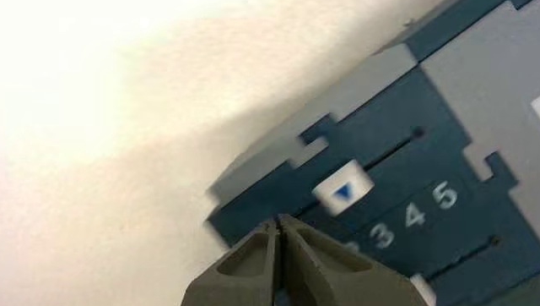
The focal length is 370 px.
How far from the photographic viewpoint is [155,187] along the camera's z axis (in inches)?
9.90

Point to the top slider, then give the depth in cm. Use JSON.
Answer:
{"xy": [342, 188], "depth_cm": 14.9}

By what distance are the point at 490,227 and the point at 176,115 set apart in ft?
0.608

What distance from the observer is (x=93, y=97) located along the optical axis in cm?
24.3

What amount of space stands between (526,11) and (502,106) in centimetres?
3.4

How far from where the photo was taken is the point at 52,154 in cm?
25.3

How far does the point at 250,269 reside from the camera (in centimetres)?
9.0

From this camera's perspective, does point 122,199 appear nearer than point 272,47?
No

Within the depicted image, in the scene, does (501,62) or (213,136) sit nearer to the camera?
(501,62)

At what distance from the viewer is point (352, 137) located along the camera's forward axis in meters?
0.150

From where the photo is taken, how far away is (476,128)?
0.147 metres

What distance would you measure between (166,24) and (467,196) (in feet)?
0.635

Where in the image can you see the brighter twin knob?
(421,289)

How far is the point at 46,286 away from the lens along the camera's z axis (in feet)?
0.895

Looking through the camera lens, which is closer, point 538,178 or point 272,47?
point 538,178

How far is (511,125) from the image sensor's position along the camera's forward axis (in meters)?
0.146

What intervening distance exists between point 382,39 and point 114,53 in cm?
16.9

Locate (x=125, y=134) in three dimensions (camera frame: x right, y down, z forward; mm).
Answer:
(-99, -12, 246)

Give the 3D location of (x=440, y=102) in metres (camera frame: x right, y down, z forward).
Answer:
(0.066, -0.019, 0.146)
